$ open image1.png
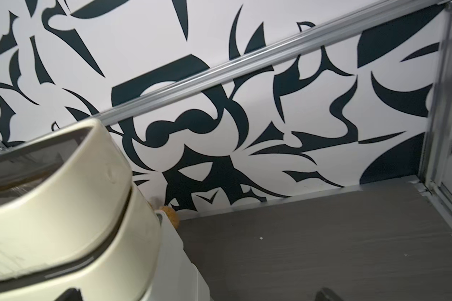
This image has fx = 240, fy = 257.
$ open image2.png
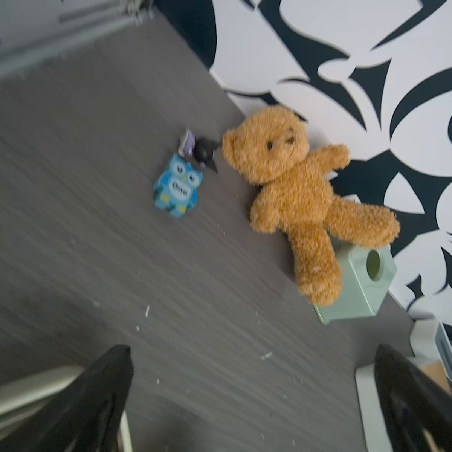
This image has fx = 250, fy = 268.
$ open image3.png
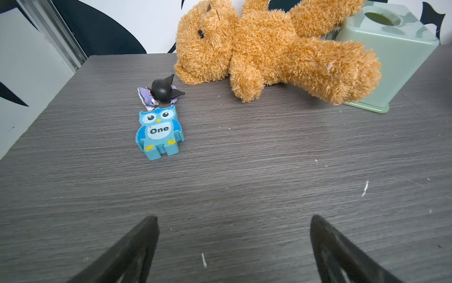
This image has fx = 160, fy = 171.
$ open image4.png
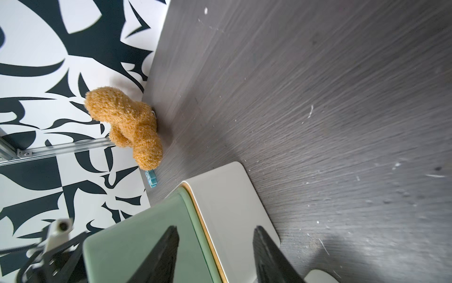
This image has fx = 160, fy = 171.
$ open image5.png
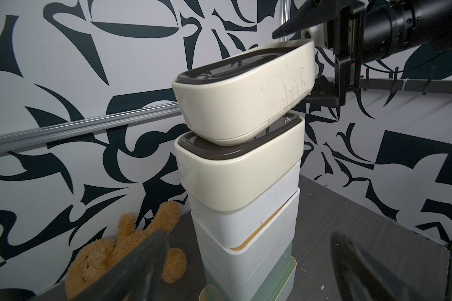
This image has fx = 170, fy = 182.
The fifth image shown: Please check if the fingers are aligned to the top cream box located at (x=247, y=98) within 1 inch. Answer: no
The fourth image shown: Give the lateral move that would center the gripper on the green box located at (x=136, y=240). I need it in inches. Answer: Taken left-right from the claw, the green box located at (x=136, y=240) is located 3.0 inches left.
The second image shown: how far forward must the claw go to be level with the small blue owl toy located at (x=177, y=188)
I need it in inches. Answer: Along the tool axis, the small blue owl toy located at (x=177, y=188) sits beyond the tool tip by 9.5 inches.
